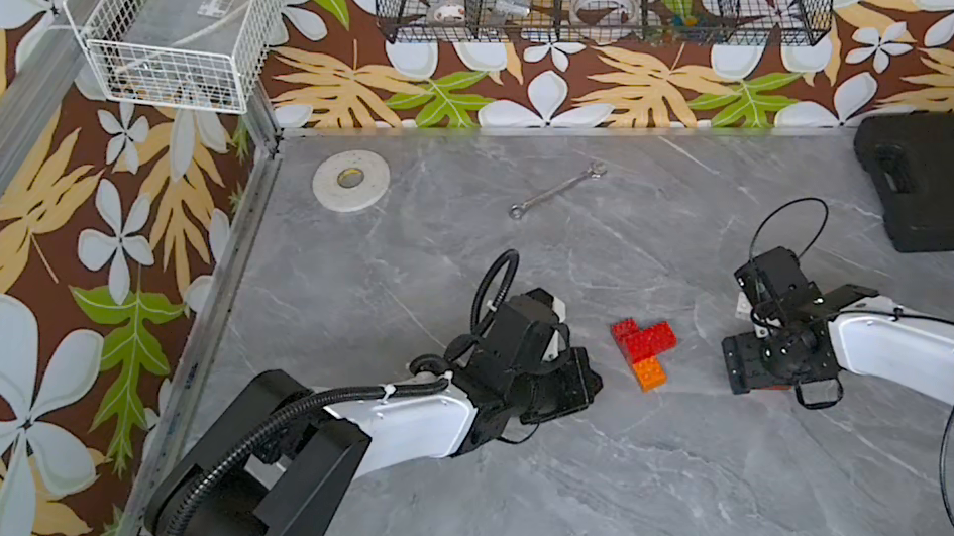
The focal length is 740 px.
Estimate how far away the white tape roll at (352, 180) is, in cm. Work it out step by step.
Opposite edges: (312, 180), (393, 180)
Real size ≈ 12.7 cm
Size in the image = 393 − 312 = 81 px
Depth = focal length × real size / size in the image = 740 × 12.7 / 81 = 116.0 cm
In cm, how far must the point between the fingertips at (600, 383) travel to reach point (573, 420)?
5.9
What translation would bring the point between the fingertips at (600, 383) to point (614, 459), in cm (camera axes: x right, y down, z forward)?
1.7, 8.8, -2.1
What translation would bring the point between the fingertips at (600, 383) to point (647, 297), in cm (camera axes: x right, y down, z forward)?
6.9, -9.1, 12.5
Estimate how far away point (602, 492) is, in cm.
86.9
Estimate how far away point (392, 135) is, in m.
1.262
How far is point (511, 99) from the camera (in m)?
1.219
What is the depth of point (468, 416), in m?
0.648
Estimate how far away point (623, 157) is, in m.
1.208
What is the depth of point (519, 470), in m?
0.884
